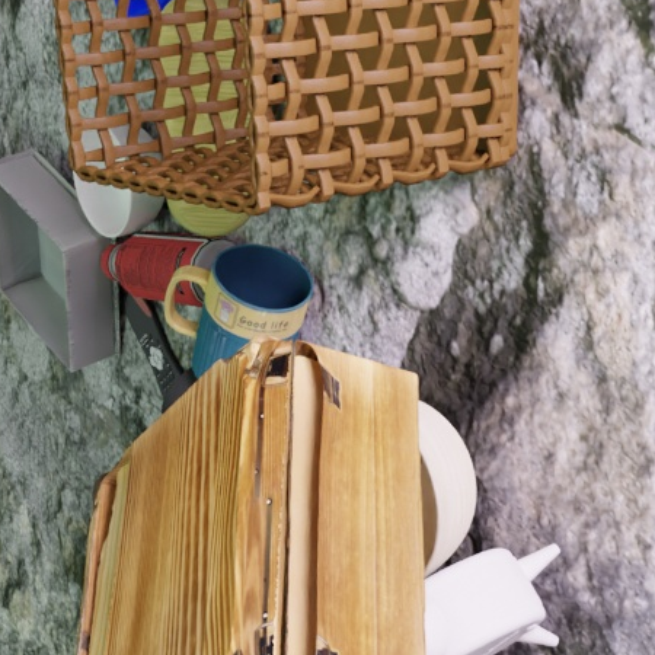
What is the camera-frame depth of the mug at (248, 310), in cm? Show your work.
Opposite edges: (170, 326), (309, 273)
True size parallel to the image plane ~ 12.3 cm
Size in pixels = sqrt((309 - 170)**2 + (326 - 273)**2) = 149 px
Focal length ~ 1340 px
Depth = focal length * true size / size in pixels = 1340 * 12.3 / 149 = 110.6 cm
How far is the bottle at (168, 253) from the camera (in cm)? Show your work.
Opposite edges: (100, 265), (233, 244)
True size parallel to the image plane ~ 12.1 cm
Size in pixels = sqrt((233 - 100)**2 + (265 - 244)**2) = 135 px
Depth = focal length * true size / size in pixels = 1340 * 12.1 / 135 = 120.1 cm
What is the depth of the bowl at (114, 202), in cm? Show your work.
Opposite edges: (84, 132), (136, 231)
True size parallel to the image plane ~ 10.3 cm
Size in pixels = sqrt((136 - 84)**2 + (231 - 132)**2) = 112 px
Depth = focal length * true size / size in pixels = 1340 * 10.3 / 112 = 123.2 cm
